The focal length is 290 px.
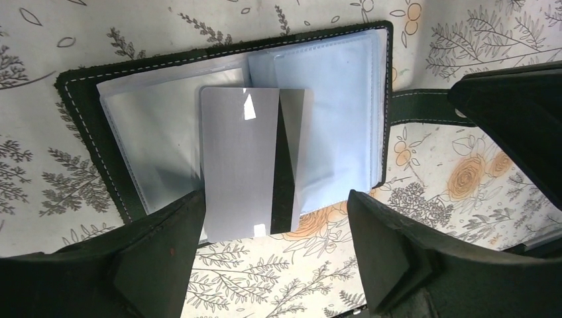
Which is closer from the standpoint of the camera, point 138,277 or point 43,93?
point 138,277

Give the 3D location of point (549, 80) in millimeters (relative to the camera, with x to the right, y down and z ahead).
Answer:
(115, -35, 121)

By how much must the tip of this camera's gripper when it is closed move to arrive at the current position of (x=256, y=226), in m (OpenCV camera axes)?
(-0.012, 0.018, 0.013)

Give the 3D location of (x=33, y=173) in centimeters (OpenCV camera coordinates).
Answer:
(-10.9, 0.5, 12.3)

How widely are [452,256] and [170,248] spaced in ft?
0.283

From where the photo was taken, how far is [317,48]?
0.446 ft

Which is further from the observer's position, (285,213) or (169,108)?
(285,213)

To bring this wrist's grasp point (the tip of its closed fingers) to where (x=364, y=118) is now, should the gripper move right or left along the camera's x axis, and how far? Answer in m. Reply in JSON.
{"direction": "right", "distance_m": 0.048}

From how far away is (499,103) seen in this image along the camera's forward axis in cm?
13.9

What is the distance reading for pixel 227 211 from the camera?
15.3cm

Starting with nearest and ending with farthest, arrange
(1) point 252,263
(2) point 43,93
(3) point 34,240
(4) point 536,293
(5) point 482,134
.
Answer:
1. (4) point 536,293
2. (2) point 43,93
3. (3) point 34,240
4. (1) point 252,263
5. (5) point 482,134

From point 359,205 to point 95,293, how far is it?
0.336ft

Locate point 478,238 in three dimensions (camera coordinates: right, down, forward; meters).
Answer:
(0.195, 0.076, 0.280)

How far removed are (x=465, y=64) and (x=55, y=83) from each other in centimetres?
22.8

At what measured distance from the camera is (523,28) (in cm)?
19.3

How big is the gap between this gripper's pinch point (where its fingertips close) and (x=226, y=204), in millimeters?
27

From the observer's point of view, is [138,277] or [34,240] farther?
[34,240]

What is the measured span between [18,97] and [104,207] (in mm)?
58

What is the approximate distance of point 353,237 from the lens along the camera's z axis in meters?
0.139

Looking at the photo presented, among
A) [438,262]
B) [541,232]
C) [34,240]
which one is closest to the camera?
[438,262]

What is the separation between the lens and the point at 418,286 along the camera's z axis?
0.075 meters

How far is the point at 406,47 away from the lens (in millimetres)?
166

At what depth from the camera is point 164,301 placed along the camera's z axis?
9.5 centimetres

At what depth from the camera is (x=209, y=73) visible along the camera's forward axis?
13.1cm

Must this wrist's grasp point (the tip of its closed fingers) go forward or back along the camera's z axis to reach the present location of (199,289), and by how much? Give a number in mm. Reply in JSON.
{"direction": "forward", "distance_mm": 31}

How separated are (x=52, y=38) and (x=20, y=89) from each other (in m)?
0.024

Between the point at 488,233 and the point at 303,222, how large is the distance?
216mm
